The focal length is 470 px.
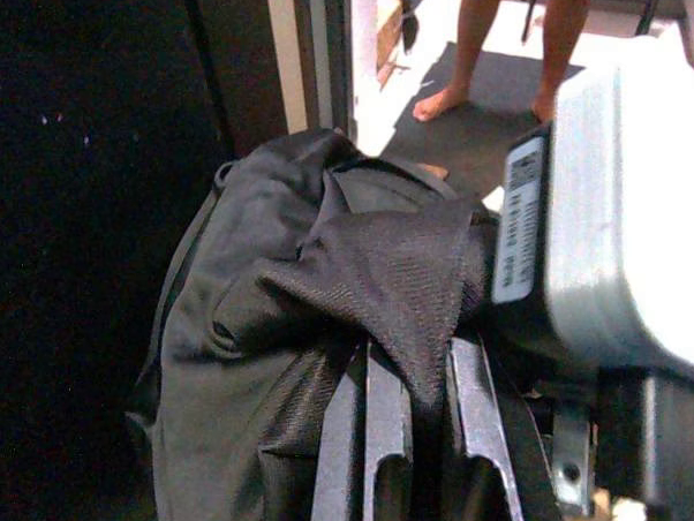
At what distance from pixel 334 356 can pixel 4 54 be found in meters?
0.224

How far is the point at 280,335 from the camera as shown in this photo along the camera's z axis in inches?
4.56

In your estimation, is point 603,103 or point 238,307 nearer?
point 603,103

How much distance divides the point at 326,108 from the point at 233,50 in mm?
738

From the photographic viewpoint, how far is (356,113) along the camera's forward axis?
1.165m

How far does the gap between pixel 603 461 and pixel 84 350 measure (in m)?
0.299

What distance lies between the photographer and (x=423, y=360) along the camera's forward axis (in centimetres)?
7.9

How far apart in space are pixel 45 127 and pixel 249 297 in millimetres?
193

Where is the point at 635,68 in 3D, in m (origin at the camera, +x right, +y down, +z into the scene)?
(0.049, -0.033, 0.078)

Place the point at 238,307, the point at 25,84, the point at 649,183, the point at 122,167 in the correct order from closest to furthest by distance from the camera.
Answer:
the point at 649,183 → the point at 238,307 → the point at 25,84 → the point at 122,167

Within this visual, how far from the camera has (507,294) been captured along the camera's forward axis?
0.275 feet

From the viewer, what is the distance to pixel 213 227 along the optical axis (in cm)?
28.8

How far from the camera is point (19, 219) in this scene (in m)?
0.236

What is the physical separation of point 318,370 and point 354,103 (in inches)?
44.12

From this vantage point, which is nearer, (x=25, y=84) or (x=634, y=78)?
(x=634, y=78)

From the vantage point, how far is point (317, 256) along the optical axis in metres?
0.110

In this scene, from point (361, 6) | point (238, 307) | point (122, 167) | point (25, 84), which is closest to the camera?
point (238, 307)

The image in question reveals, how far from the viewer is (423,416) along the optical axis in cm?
7.6

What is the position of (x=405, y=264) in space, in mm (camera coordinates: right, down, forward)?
(11, 1, 93)

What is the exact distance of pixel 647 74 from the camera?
0.079m

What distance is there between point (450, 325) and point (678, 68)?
61 mm

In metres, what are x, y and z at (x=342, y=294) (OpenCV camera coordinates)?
(-0.001, 0.007, 0.091)

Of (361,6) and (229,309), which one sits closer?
(229,309)
